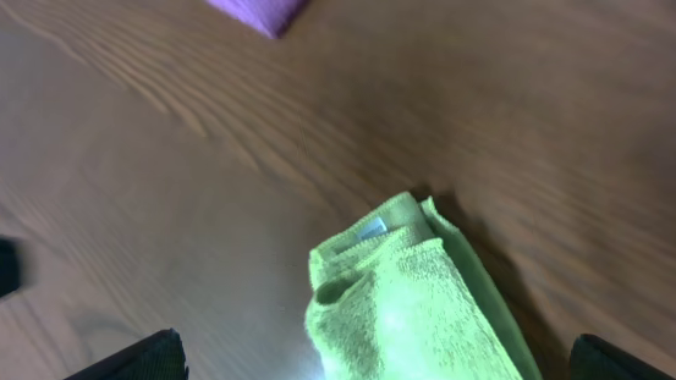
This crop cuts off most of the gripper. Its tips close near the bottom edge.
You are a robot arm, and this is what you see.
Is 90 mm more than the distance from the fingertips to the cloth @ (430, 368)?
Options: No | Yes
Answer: No
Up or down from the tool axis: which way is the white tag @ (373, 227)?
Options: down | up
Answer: down
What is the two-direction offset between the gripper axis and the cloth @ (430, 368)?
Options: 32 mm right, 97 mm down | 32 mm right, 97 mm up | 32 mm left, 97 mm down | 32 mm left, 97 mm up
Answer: 32 mm right, 97 mm down
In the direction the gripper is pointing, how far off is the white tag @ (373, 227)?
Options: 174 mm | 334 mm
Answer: 174 mm
